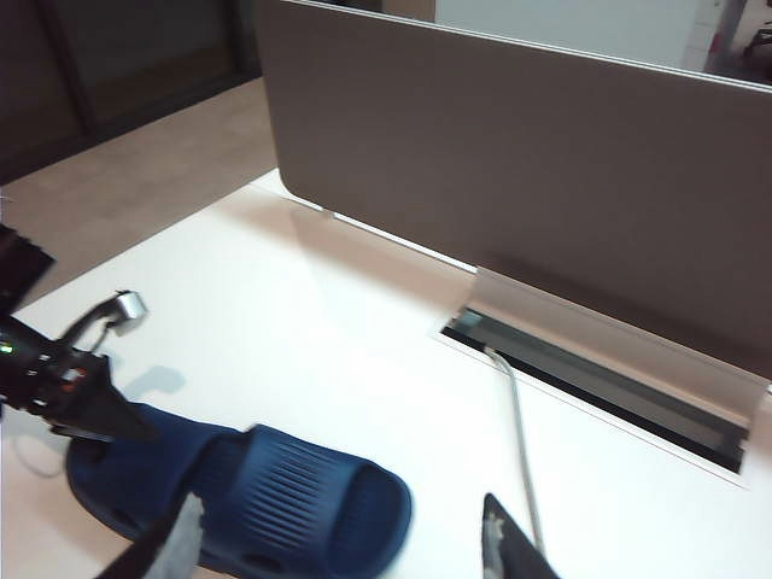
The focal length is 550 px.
1. left or right to line up w/ the slippers at (303, 499)?
left
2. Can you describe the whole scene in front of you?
I'm looking at a white desk with a grey divider panel along its far side and an open cable slot set into the surface. Blue footwear lies on the desk, and a pale cable comes out of the slot. Some dark robotic hardware with a bent metallic part reaches in from the left.
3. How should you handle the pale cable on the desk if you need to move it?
I should grip it gently and move it slowly, without yanking it out of the slot.
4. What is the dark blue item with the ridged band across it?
It is a slip-on slipper.
